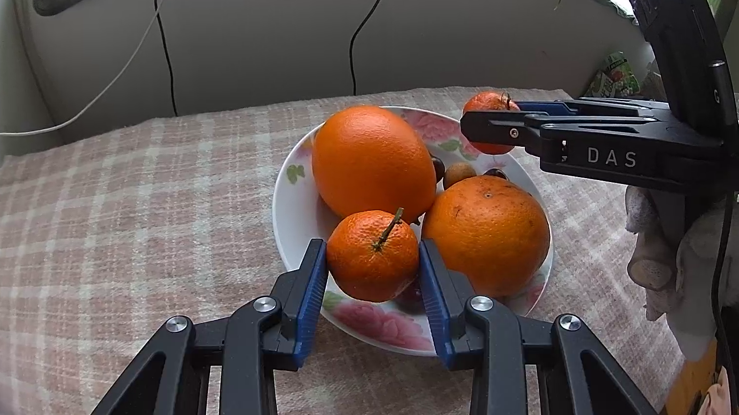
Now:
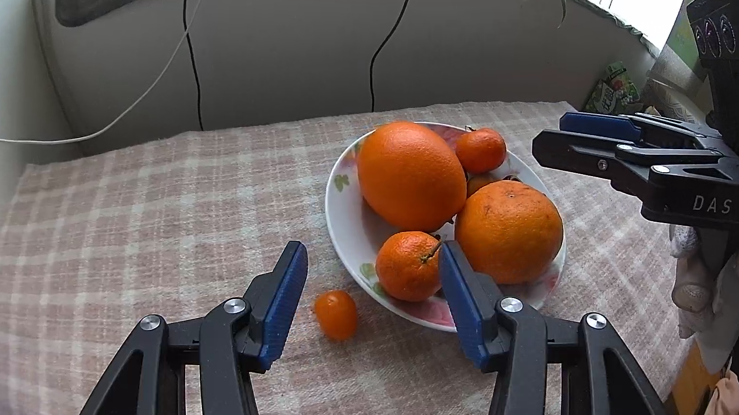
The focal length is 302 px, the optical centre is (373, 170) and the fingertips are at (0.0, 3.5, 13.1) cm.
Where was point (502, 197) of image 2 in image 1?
[476, 196]
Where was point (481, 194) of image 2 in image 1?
[453, 191]
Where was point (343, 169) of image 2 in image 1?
[299, 158]
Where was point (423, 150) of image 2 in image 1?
[381, 140]
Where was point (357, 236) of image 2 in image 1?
[307, 235]
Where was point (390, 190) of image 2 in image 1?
[344, 184]
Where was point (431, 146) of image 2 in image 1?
[391, 134]
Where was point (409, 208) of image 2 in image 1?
[366, 204]
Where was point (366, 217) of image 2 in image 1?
[321, 213]
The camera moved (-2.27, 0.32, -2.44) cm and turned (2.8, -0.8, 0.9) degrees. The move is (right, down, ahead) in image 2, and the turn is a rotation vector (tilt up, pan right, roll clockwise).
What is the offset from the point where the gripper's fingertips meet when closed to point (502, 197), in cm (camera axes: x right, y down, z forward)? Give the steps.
In image 1: (476, 196)
Lens distortion: too large to triangulate
Estimated depth: about 17.0 cm
Right of the camera: about 7.8 cm
Down from the camera: about 1.6 cm
Offset = (right, down, depth) - fingertips = (7.8, 1.6, 17.0) - (0.0, 3.5, 13.1) = (7.8, -1.9, 3.9) cm
If I closed now, would that point be between the fingertips? no
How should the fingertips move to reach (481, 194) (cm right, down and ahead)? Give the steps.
In image 1: (453, 191)
Lens distortion: too large to triangulate
Estimated depth: about 18.2 cm
Right of the camera: about 6.9 cm
Down from the camera: about 1.5 cm
Offset = (right, down, depth) - fingertips = (6.9, 1.5, 18.2) - (0.0, 3.5, 13.1) = (6.9, -2.0, 5.1) cm
If I closed now, would that point be between the fingertips? no
